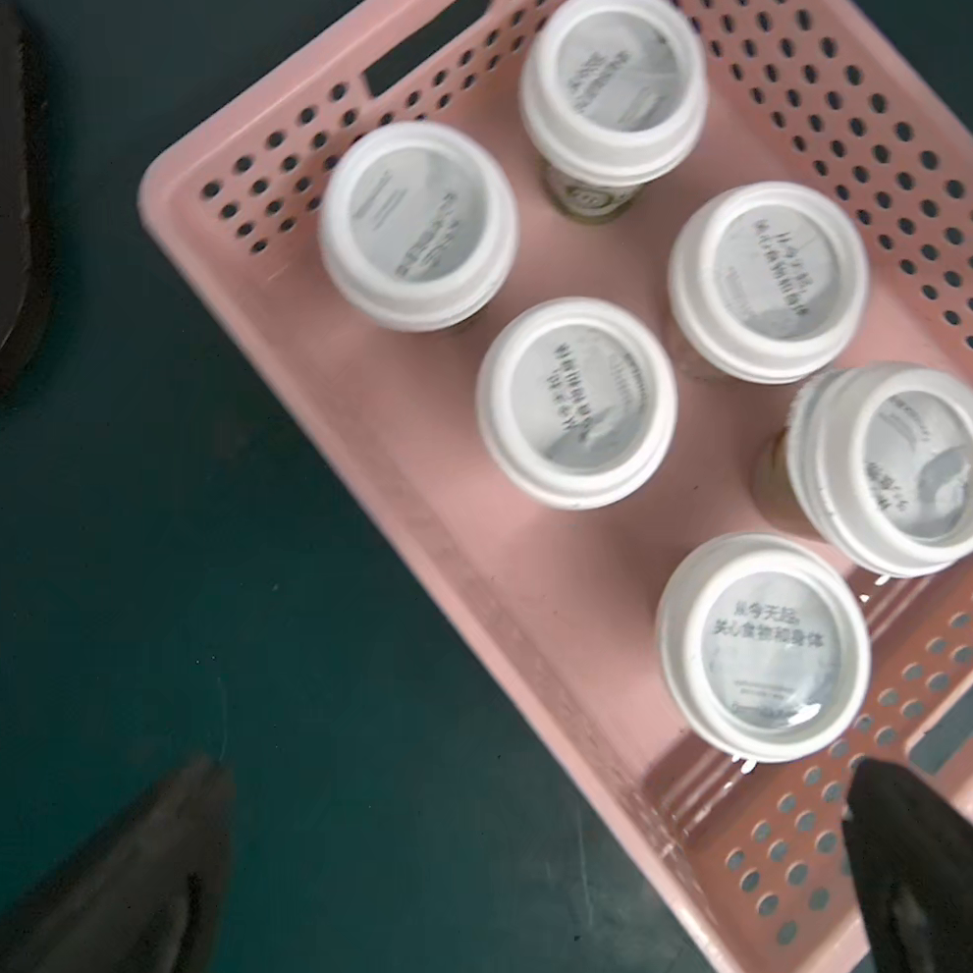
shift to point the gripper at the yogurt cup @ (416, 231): left by 0.044 metres and up by 0.040 metres
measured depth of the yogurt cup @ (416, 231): 0.235 metres
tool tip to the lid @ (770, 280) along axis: 0.180 metres
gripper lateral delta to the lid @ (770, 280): right by 0.086 metres
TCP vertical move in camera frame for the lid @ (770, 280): up
